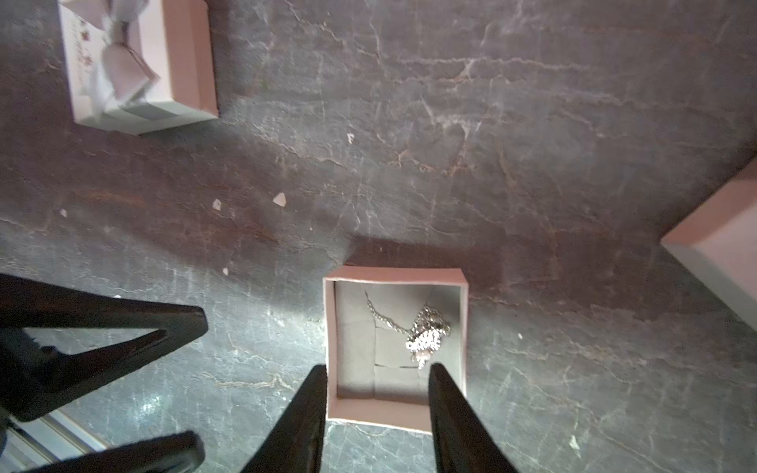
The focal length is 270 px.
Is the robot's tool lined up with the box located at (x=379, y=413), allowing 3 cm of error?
No.
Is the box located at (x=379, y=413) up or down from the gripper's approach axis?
Down.
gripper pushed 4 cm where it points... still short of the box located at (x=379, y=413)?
No.
